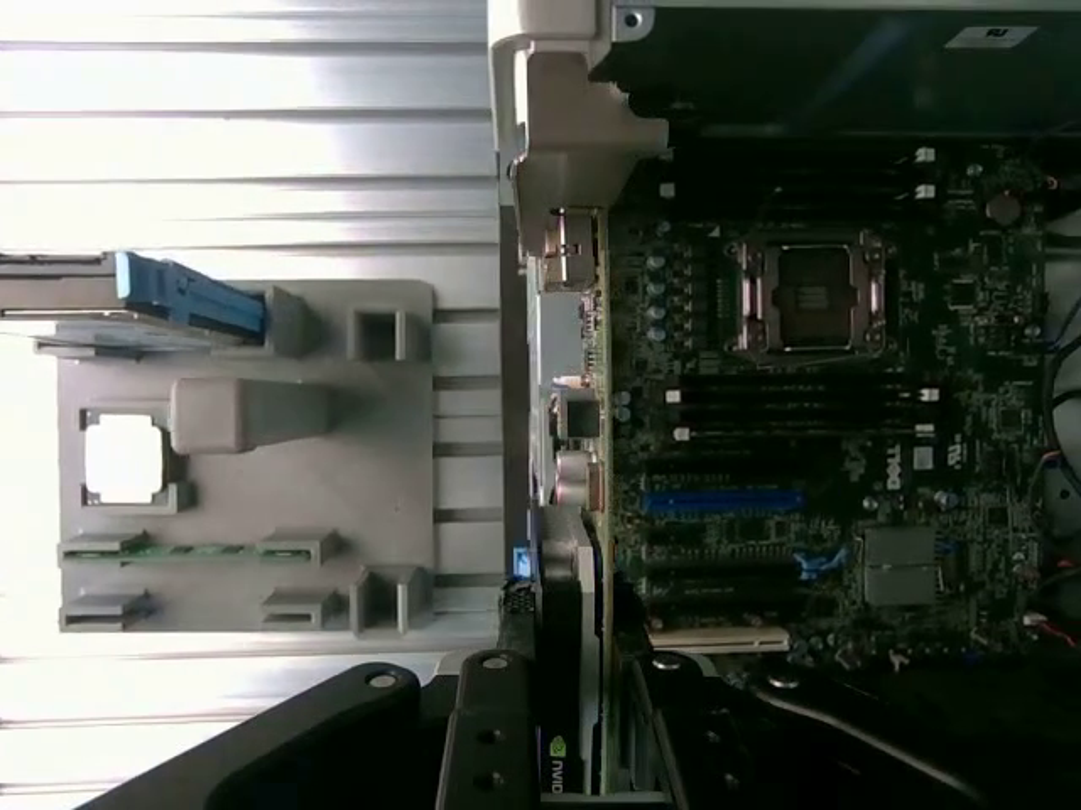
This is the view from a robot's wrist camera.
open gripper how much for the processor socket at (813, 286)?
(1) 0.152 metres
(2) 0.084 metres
(2) 0.084 metres
